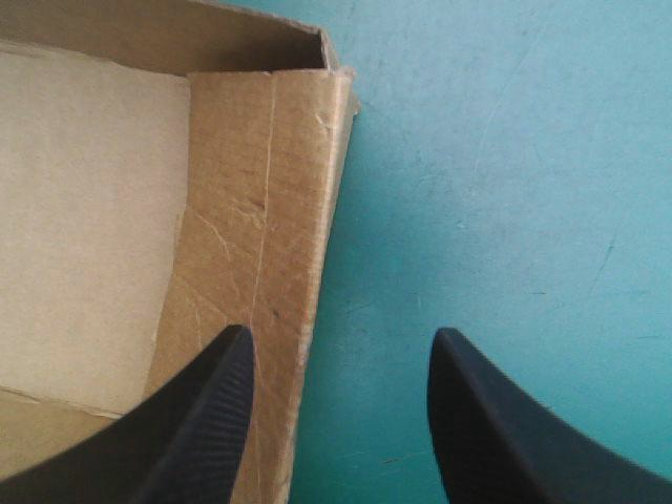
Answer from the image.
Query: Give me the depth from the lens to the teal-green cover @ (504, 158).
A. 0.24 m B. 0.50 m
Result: A
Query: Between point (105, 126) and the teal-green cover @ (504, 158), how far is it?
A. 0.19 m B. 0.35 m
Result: A
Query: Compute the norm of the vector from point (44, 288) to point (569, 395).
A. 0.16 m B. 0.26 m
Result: B
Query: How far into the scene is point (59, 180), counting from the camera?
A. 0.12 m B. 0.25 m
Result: B
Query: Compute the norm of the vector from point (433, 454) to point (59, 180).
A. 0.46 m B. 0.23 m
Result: B
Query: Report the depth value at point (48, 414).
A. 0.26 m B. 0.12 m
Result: A
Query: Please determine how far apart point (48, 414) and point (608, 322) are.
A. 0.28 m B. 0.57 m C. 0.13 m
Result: A
